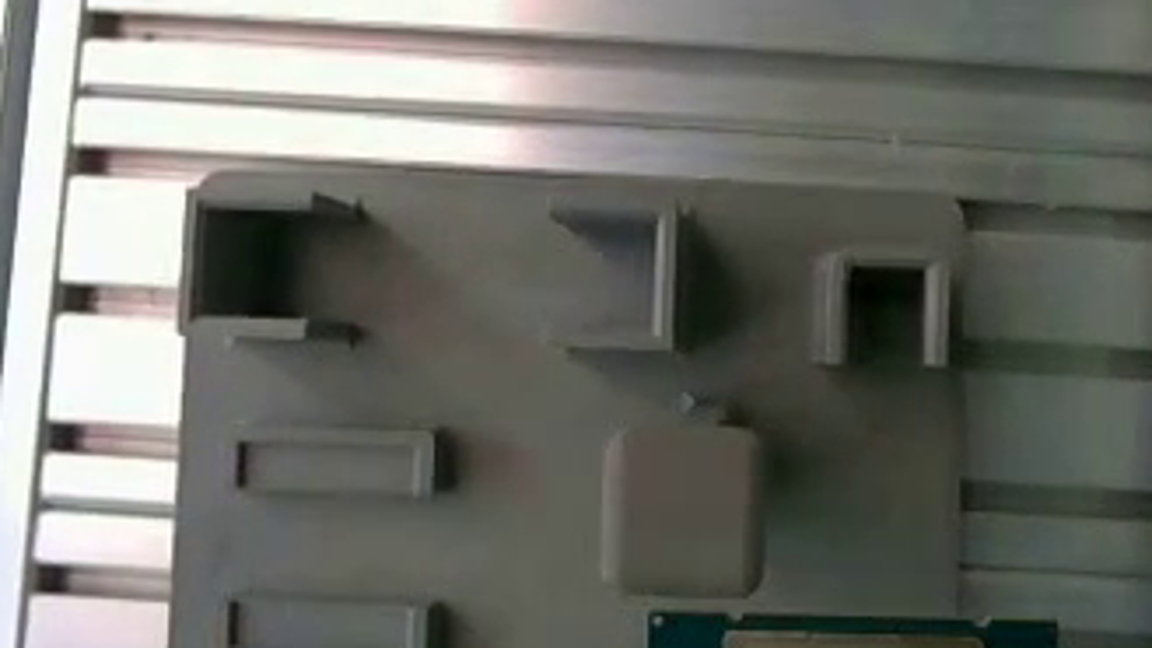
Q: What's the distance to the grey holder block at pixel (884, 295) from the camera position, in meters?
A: 0.382 m
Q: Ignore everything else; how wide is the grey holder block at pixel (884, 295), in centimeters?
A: 3.4 cm
